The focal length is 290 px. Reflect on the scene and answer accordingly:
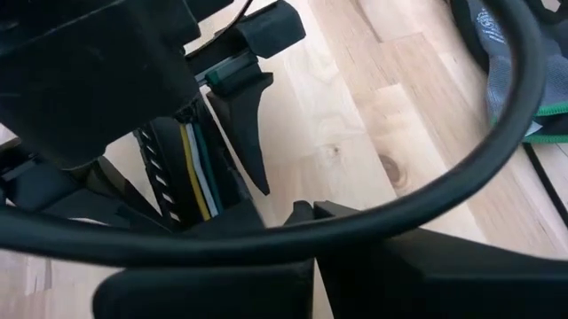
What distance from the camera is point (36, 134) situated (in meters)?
0.075

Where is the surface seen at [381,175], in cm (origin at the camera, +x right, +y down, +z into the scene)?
(7.0, 1.1, 21.2)

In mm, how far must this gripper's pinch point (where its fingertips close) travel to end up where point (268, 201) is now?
104

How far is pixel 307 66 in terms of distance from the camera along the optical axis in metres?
0.256

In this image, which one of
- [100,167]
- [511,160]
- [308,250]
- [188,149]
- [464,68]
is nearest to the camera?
[308,250]

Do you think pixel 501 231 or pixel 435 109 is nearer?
pixel 501 231

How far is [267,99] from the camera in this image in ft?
0.801

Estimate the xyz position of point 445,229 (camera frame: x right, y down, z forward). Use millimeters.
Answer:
(108, 47, 194)

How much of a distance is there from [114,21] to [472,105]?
0.251m

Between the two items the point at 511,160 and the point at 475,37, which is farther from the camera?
the point at 475,37

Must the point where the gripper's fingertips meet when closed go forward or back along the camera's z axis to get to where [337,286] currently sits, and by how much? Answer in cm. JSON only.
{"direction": "back", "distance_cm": 3.7}

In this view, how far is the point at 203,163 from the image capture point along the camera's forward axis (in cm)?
17.8

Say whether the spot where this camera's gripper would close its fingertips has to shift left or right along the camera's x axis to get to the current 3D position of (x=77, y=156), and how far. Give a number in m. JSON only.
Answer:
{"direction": "left", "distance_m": 0.070}

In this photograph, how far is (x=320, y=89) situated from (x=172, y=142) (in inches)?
5.00

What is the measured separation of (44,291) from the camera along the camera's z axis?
0.194 meters

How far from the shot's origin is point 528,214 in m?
0.195

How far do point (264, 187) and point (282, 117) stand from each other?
0.074m

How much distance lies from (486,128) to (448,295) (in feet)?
0.768

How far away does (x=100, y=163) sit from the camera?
0.159m

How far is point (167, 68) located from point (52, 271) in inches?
7.99

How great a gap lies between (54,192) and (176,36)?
3.65 inches

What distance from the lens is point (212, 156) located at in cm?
18.0

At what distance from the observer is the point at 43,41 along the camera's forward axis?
0.215 feet

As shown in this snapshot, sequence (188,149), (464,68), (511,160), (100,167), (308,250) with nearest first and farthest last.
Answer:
1. (308,250)
2. (100,167)
3. (188,149)
4. (511,160)
5. (464,68)

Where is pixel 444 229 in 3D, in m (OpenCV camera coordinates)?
(0.107, 0.047, 0.194)

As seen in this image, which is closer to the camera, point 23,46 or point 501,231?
point 23,46

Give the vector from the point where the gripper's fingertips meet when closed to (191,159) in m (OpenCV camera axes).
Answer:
(-0.069, -0.020, 0.069)
